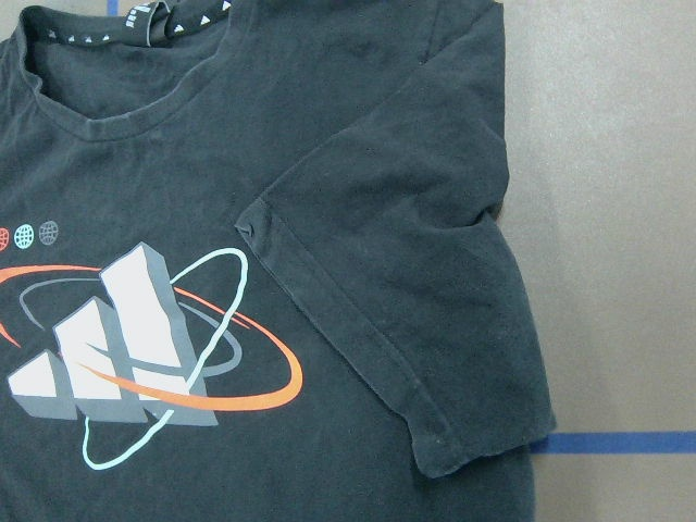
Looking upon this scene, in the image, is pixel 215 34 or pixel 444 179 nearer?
pixel 444 179

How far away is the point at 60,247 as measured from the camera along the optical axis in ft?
1.155

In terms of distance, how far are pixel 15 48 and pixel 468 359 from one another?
405mm

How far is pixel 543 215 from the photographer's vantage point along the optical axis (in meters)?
0.268

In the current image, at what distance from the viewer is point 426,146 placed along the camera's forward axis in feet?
0.901

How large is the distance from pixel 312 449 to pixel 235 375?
0.206ft

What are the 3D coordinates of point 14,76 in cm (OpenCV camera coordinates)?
(-26.0, -14.2, 38.8)

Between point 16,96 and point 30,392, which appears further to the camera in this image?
point 16,96

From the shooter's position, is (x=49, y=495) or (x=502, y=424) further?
(x=49, y=495)

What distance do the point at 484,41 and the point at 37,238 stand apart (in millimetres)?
327

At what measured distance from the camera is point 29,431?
1.089 feet

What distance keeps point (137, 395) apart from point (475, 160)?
24.6 centimetres

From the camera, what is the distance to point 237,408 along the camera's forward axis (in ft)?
0.959

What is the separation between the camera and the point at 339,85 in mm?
312

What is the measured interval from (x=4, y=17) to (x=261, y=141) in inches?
10.66

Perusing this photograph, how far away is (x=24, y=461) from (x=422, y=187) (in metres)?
0.310

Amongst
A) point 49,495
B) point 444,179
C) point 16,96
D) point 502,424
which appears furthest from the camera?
point 16,96

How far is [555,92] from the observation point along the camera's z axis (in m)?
0.278

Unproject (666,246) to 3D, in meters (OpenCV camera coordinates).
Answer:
(0.158, -0.006, 0.250)

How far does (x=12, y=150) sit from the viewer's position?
1.229ft

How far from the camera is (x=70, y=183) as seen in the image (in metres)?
0.358

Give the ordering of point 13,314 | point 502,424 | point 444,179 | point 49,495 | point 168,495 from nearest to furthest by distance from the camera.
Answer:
point 502,424 → point 444,179 → point 168,495 → point 49,495 → point 13,314

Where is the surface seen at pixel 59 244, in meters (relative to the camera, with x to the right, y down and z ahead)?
(-0.204, -0.011, 0.353)
